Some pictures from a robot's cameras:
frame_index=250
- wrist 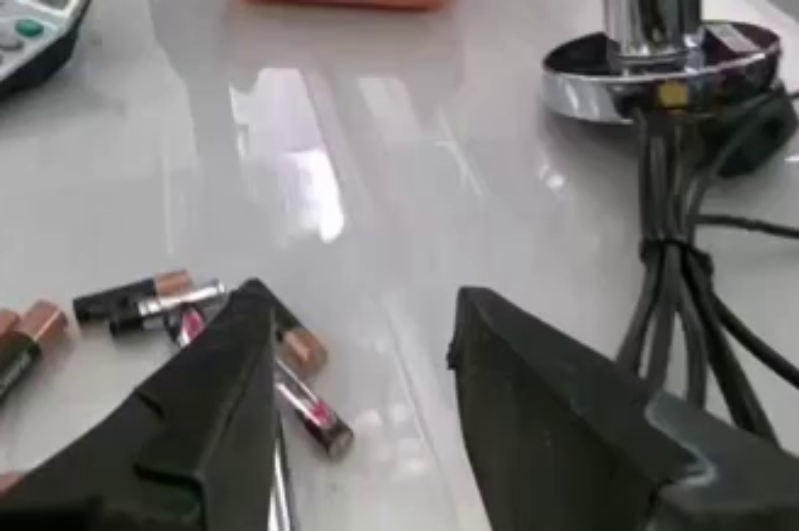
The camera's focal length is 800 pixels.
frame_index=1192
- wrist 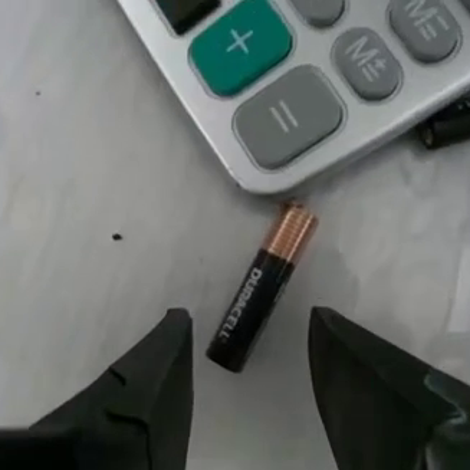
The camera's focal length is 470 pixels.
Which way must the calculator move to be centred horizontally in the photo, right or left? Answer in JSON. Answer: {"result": "left"}
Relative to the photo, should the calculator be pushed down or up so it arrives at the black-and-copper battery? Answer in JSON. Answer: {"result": "down"}
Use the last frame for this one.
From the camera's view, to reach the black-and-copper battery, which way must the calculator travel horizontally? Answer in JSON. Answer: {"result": "left"}
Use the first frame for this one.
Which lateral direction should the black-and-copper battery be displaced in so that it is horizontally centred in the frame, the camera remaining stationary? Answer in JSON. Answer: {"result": "right"}
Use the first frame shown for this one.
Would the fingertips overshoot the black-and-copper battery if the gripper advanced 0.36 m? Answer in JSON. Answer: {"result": true}
